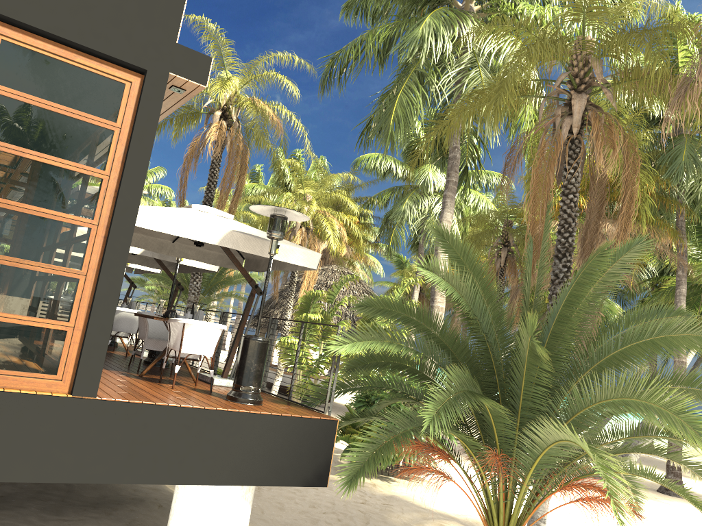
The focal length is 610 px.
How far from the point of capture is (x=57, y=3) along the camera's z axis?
16.8ft

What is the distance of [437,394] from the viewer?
220 inches

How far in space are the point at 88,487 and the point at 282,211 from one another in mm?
4965

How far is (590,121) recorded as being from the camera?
989 cm

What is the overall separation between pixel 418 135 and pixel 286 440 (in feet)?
89.1

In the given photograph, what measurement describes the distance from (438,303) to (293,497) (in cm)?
630

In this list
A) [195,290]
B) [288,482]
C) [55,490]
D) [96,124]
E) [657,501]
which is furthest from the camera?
[195,290]

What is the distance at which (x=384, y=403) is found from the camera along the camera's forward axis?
29.6 feet

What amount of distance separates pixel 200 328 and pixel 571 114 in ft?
23.2

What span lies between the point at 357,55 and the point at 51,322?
1377cm

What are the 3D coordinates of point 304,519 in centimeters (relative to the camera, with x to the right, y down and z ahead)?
(-68, 388, 878)

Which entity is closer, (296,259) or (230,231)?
(230,231)

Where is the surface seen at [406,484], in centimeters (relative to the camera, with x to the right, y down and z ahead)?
(114, 477, 1243)

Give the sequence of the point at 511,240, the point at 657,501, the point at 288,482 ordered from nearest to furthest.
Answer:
1. the point at 288,482
2. the point at 657,501
3. the point at 511,240

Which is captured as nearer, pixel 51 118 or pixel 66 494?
pixel 51 118

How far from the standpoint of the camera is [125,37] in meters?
5.43

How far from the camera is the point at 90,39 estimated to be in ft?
17.3

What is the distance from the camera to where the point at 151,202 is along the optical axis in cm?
5288

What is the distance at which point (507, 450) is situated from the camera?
691 centimetres

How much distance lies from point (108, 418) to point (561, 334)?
4.82 metres

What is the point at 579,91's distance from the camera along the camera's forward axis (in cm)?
1027

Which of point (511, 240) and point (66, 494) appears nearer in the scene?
point (66, 494)

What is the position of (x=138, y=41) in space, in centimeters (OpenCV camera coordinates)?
(-192, -190, 549)
